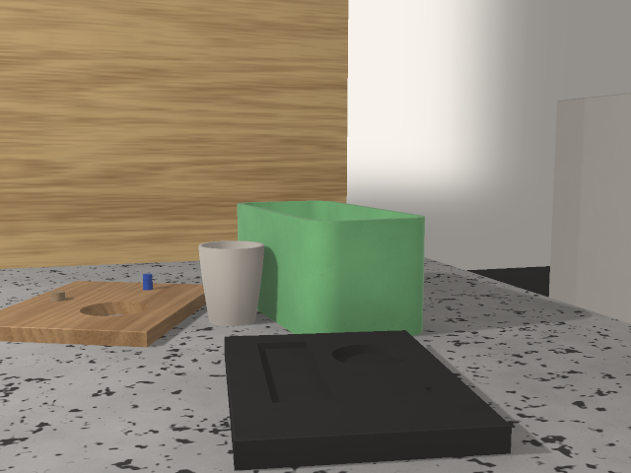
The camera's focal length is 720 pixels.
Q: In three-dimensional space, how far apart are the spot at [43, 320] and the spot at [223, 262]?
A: 0.124 meters
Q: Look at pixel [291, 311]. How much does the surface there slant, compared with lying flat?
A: 90 deg
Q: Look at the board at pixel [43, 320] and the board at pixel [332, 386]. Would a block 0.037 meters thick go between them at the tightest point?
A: yep
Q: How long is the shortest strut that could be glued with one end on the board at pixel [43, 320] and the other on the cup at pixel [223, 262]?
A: 0.017 meters
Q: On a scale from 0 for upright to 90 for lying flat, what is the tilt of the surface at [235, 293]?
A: 8 deg
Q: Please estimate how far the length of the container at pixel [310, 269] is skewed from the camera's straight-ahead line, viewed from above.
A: 23 deg
